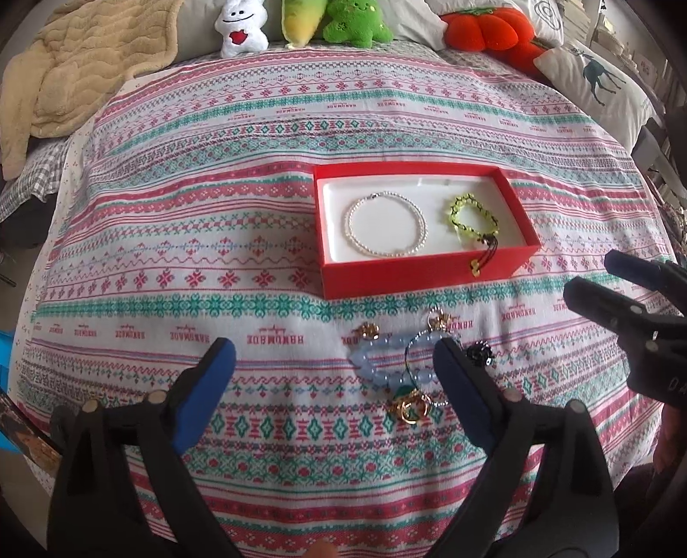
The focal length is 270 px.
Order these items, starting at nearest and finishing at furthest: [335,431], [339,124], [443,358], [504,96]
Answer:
[443,358]
[335,431]
[339,124]
[504,96]

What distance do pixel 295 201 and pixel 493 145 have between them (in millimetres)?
307

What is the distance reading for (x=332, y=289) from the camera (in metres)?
0.195

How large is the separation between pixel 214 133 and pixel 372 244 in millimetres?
245

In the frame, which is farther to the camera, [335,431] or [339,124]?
[339,124]

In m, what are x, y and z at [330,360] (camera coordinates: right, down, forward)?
(-0.009, 0.059, 0.186)

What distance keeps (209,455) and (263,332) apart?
10.7 cm

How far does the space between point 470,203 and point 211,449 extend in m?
0.296

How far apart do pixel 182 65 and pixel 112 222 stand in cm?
56.0

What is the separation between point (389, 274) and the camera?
0.183 metres

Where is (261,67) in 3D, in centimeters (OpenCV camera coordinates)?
(-13.2, -35.0, 32.0)

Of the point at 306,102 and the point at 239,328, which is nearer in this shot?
the point at 239,328

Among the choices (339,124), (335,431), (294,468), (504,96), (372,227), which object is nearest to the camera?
(294,468)

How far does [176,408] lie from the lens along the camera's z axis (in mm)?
63

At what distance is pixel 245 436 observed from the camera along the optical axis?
15.7cm

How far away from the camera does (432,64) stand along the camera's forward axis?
0.354m

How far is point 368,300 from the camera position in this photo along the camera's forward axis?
214 mm

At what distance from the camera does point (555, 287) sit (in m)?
0.218

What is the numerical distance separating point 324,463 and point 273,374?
0.244 ft

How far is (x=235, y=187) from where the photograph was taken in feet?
0.787

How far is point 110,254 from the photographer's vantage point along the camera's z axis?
7.77 inches

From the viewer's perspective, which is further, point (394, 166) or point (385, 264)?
point (394, 166)

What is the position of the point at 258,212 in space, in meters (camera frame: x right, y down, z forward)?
(-0.077, -0.061, 0.228)
